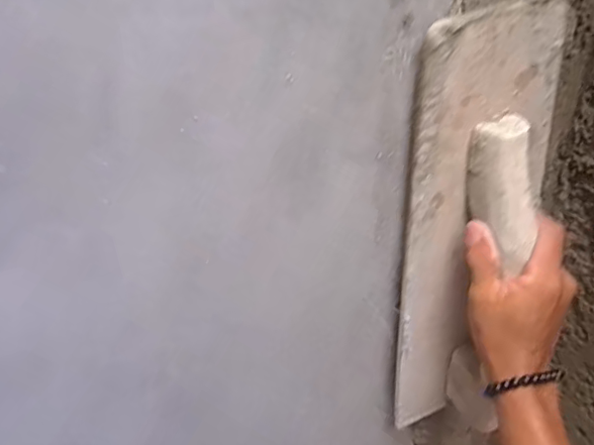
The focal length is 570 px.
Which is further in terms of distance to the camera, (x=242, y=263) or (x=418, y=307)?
(x=418, y=307)

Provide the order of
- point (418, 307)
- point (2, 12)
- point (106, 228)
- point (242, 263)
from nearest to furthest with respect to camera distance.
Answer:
point (2, 12) → point (106, 228) → point (242, 263) → point (418, 307)

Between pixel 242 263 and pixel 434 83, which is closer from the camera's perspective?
pixel 434 83

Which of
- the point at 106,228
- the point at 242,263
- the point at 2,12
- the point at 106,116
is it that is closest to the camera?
the point at 2,12

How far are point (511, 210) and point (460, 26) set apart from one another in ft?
0.454

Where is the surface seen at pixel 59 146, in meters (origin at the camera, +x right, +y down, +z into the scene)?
(-0.125, -0.040, 0.310)

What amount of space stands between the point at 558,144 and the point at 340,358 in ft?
0.884

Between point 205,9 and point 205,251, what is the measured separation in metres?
0.161

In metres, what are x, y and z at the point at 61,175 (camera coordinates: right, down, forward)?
(-0.127, -0.026, 0.321)

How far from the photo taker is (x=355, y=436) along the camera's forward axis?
0.631 m

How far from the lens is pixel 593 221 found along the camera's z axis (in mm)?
478

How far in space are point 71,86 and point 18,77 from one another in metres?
0.023

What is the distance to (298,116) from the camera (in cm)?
35.6

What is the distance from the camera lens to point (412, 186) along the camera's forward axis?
1.343 ft

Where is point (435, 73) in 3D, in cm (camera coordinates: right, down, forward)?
(8.9, -9.6, 35.6)

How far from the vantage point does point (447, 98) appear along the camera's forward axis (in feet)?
1.213

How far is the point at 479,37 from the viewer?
1.150ft

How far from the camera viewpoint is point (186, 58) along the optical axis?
306 millimetres

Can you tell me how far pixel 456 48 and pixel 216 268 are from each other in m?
0.216

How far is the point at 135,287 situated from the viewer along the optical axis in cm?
38.8

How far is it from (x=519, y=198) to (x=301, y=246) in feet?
0.529

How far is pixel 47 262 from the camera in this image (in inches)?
13.88

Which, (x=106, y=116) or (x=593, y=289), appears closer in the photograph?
(x=106, y=116)
